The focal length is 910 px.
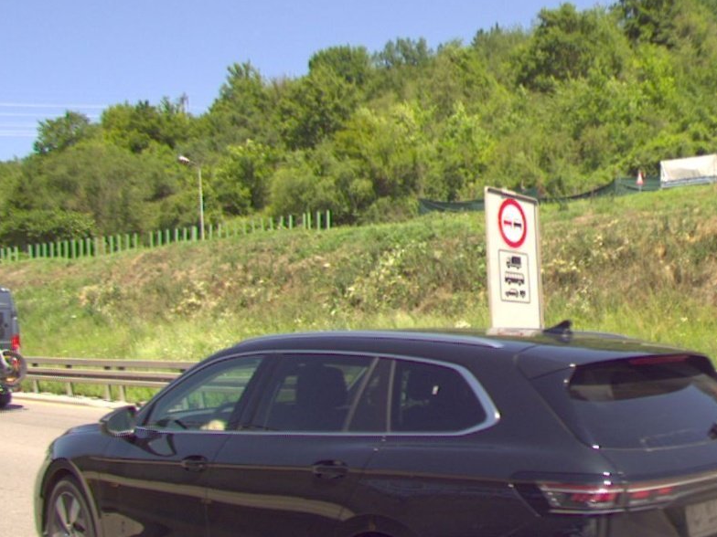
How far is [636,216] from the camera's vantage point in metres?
33.5

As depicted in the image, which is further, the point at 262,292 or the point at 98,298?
the point at 98,298

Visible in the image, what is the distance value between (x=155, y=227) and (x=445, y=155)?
76.8 feet

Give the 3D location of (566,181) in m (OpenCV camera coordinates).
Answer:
(13.31, -5.47, 57.15)

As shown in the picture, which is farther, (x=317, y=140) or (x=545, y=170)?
(x=317, y=140)

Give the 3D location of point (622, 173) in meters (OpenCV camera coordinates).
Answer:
(17.08, -6.01, 57.47)

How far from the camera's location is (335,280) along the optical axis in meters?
37.6

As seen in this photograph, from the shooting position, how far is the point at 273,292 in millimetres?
40557

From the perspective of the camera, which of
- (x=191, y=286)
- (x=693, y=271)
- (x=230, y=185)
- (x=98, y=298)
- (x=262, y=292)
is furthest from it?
(x=230, y=185)

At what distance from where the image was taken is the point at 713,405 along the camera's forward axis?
8.53ft

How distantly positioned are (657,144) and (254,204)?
106 feet

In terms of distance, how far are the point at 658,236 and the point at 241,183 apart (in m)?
48.5

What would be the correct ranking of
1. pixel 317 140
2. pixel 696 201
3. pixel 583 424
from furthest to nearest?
pixel 317 140
pixel 696 201
pixel 583 424

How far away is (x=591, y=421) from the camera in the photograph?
14.9 ft

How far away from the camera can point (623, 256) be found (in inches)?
1193

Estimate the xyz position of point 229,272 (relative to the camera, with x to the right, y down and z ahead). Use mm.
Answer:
(-5933, 214, 45144)

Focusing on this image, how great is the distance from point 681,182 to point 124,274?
2946cm

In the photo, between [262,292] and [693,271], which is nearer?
[693,271]

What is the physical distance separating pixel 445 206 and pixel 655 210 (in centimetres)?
2755

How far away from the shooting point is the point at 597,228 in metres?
33.4

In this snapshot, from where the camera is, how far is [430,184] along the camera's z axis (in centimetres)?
6362

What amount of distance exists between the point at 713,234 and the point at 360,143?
119 ft

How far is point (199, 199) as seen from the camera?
71.3 metres
